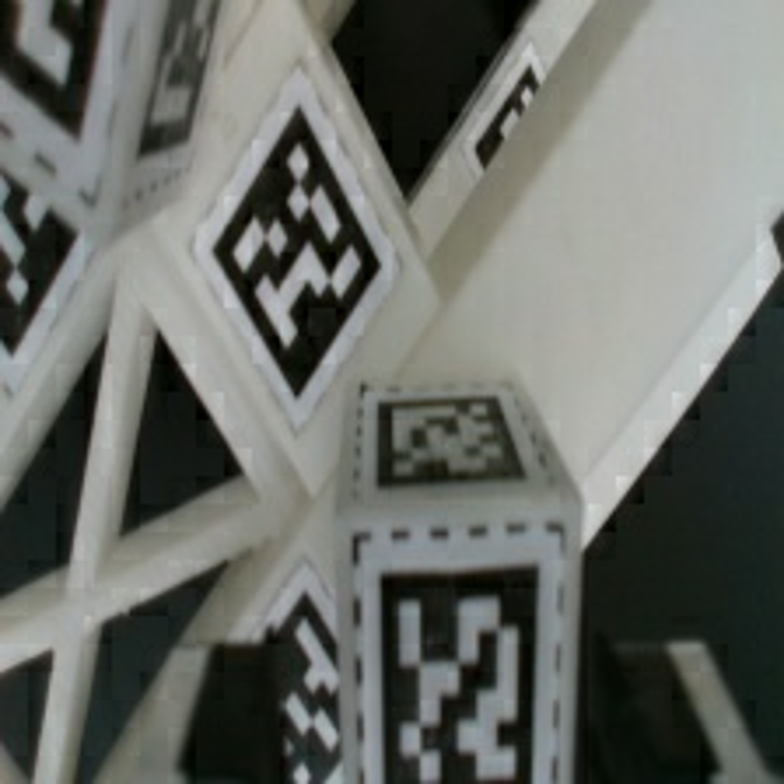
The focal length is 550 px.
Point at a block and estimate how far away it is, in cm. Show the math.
Position in the image: (460, 519)
Opposite edges: (341, 584), (575, 584)
Size in the image = 575 - 341 = 234 px
True size ~ 3.0 cm
Depth = focal length * true size / size in the image = 550 * 3.0 / 234 = 7.1 cm
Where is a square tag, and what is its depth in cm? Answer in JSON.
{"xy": [295, 250], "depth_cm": 9.6}
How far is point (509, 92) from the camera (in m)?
0.17
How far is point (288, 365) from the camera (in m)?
0.10
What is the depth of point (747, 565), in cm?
22.8
